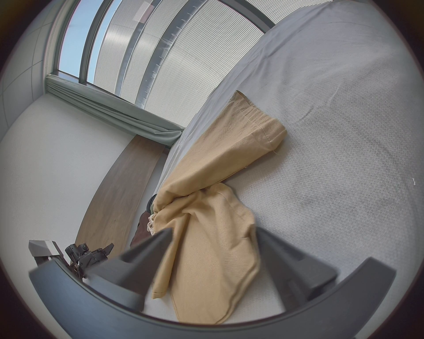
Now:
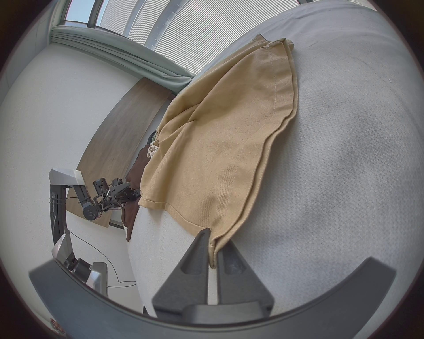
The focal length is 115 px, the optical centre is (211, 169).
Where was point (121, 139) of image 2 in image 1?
[121, 200]
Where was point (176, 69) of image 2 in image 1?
[166, 125]
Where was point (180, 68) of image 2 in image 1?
[170, 124]
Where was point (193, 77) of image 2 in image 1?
[182, 131]
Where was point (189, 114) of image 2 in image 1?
[180, 208]
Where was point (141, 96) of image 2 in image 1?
[137, 154]
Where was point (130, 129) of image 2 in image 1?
[129, 189]
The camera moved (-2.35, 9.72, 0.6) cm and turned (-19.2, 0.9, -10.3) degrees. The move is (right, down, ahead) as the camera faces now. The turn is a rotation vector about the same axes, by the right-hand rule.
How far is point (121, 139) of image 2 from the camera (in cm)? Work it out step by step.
Same point in image 1: (121, 200)
Lens distortion: too large to triangulate
Estimated depth: about 79.5 cm
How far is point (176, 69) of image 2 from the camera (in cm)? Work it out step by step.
Same point in image 1: (166, 125)
Lens distortion: too large to triangulate
Estimated depth: about 90.1 cm
